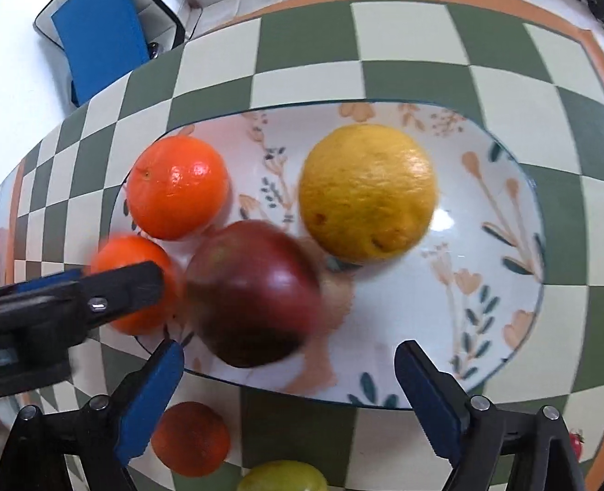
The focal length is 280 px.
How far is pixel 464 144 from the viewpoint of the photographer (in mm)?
129

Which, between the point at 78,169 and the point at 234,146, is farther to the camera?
the point at 78,169

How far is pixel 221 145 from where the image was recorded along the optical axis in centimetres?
17.1

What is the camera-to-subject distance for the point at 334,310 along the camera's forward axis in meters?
0.15

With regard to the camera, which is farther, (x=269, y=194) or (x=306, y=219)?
(x=269, y=194)

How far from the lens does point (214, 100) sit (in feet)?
0.65

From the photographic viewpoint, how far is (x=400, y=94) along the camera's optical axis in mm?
162

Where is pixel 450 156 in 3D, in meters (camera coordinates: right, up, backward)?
(0.081, 0.050, -0.136)

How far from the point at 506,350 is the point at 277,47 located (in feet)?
0.84

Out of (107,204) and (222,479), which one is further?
(107,204)

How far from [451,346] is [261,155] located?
15.7 centimetres

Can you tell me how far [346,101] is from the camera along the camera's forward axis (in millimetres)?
143

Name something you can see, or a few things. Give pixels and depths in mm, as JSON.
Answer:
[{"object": "dark red apple", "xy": [251, 293], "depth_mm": 113}, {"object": "floral oval plate", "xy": [498, 210], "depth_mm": 127}, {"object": "yellow lemon", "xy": [366, 191], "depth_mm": 98}, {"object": "dark orange-red fruit", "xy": [191, 438], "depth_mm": 136}]

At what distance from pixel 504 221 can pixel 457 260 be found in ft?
0.12

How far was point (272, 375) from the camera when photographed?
0.14 m

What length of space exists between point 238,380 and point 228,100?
0.647 ft

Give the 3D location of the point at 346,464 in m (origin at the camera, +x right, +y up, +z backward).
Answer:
(0.033, -0.149, -0.150)

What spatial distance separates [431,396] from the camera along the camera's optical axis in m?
0.08
